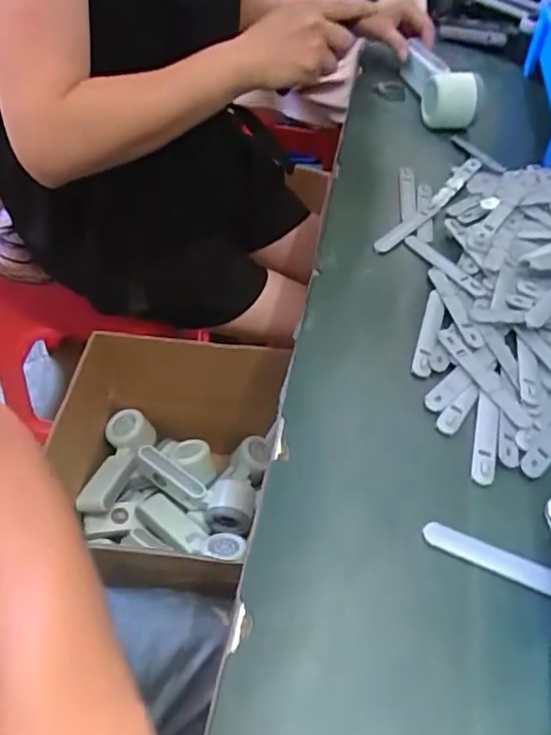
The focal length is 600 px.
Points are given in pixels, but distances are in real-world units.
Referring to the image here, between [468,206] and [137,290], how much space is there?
1.280 feet

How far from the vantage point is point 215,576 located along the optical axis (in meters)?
0.603

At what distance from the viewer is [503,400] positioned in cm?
43.0

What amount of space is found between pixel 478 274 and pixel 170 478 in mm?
449

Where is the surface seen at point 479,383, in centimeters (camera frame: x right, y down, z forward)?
(15.1, 1.2, 43.8)

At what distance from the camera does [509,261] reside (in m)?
0.511

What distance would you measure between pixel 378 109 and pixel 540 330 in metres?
0.365

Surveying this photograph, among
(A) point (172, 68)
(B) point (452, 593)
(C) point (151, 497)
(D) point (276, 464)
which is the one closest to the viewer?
(B) point (452, 593)

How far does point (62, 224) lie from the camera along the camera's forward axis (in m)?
0.645

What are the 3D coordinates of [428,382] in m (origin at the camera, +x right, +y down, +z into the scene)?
(0.114, 0.011, 0.441)

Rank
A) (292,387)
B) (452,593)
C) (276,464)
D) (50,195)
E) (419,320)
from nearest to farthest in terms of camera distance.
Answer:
(452,593)
(276,464)
(292,387)
(419,320)
(50,195)

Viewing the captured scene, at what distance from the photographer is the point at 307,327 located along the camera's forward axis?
0.470m

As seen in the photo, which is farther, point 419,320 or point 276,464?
point 419,320

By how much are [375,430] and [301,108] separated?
92.9 centimetres

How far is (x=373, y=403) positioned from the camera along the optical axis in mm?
429

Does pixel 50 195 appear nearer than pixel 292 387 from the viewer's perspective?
No

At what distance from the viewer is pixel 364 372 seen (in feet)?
1.458

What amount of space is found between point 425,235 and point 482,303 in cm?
9.8

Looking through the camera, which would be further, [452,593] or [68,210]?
[68,210]

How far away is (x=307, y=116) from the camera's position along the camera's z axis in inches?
46.80

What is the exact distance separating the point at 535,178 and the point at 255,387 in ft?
1.336

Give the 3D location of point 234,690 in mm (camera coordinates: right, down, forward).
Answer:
(-21, 166, 310)

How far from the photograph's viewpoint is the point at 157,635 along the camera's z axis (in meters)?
0.530
